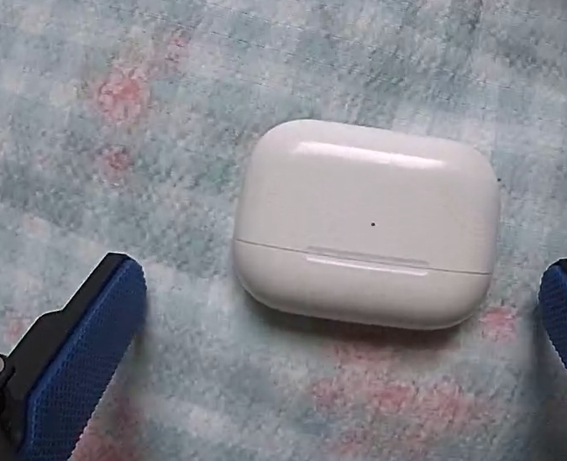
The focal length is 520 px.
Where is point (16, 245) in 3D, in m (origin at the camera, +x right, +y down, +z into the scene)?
(-0.073, 0.007, 0.129)

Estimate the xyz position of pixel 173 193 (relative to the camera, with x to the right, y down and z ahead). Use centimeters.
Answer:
(-2.7, -0.8, 12.5)

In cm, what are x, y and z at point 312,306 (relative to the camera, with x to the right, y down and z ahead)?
(0.6, 1.6, 11.2)

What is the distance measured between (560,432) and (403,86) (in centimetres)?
10.3

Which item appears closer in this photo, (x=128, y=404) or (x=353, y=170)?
(x=353, y=170)

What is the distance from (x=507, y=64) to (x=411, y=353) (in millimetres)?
77

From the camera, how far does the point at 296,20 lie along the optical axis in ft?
0.397

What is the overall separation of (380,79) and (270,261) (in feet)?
0.170

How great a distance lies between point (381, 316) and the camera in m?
0.110

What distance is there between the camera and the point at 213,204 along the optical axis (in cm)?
12.5

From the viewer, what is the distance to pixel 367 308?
11.0cm

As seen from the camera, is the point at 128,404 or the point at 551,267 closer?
the point at 551,267

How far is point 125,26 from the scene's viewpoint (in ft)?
0.406

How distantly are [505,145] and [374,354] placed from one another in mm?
61

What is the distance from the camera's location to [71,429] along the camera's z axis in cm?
8.0

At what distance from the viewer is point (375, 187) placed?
10.7cm

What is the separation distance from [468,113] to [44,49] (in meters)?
0.114

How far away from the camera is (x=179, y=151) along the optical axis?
124mm

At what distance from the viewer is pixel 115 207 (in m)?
0.126

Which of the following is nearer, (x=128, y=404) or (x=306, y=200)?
(x=306, y=200)

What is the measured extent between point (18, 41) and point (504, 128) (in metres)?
0.134
